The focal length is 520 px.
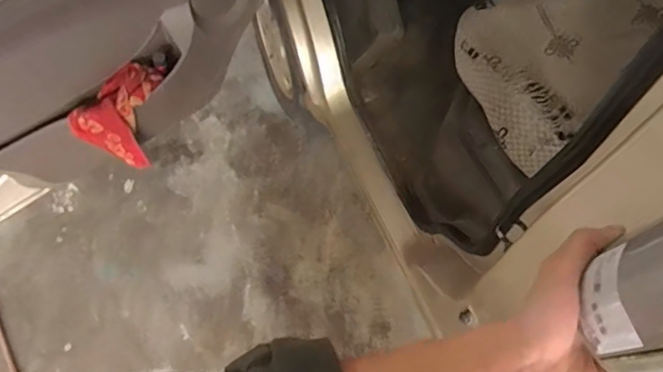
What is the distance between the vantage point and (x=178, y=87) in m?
1.150

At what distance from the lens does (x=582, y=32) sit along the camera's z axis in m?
0.954

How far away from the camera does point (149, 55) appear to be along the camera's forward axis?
1.099 metres

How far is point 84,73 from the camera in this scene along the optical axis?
1070 millimetres

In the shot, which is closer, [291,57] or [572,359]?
[572,359]

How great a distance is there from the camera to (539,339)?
351mm

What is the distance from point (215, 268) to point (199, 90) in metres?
0.630

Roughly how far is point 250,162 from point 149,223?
393 mm

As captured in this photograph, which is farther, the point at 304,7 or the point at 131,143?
the point at 304,7

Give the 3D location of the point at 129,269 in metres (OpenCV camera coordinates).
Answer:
(-0.640, 0.265, 1.649)

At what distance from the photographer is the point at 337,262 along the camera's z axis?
161.3 cm

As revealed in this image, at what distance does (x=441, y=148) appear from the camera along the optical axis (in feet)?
3.565

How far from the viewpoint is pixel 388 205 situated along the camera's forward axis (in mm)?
1577

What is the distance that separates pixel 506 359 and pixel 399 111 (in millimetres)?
1044

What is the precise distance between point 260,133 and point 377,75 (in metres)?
0.637

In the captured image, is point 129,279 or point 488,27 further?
point 129,279

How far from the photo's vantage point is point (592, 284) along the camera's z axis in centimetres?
35.2

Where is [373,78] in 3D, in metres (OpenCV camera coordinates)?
(0.110, -0.281, 1.366)

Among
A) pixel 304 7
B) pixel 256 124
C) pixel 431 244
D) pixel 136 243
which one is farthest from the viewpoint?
pixel 256 124

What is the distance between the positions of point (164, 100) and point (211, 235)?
0.621 m

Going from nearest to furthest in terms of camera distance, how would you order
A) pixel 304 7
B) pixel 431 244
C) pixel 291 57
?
pixel 431 244, pixel 304 7, pixel 291 57

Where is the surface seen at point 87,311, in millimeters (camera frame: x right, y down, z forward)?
(-764, 393, 1632)

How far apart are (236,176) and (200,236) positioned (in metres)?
0.237
